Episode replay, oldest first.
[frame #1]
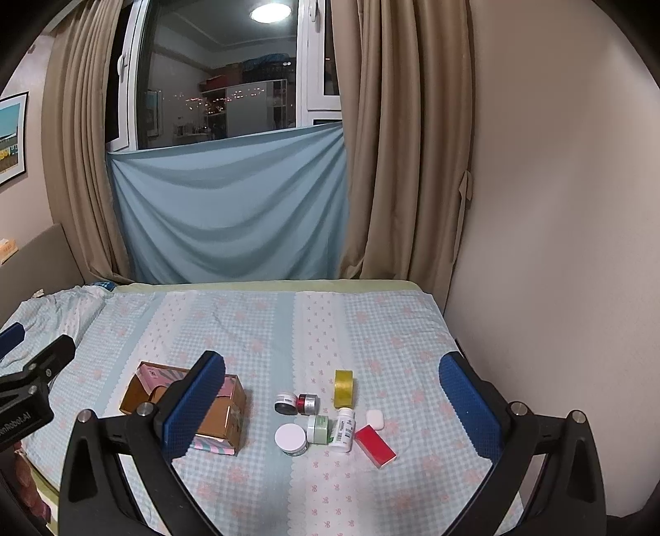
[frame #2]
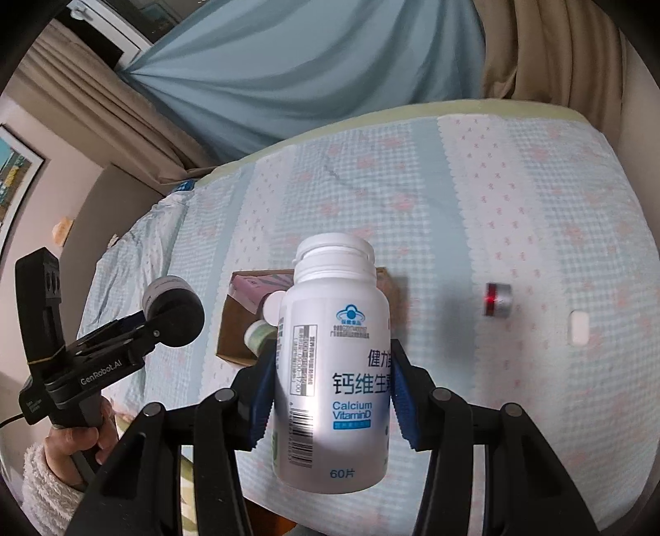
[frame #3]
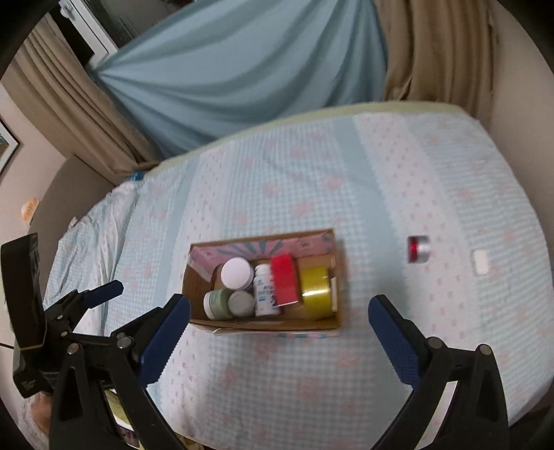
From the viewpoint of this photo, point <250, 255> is 452 mm away.
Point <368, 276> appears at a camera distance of 381 mm.
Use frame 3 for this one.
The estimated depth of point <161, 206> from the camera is 737 mm.
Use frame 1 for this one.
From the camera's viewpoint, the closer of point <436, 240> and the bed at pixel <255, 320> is the bed at pixel <255, 320>.
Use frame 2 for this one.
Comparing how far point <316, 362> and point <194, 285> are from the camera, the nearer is point <316, 362>.
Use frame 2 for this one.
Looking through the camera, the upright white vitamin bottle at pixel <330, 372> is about 79 mm away.
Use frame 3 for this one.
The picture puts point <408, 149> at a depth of 468 mm.
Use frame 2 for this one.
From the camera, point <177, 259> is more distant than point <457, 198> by 385 mm.
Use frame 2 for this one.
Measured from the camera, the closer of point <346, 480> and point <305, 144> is point <346, 480>.
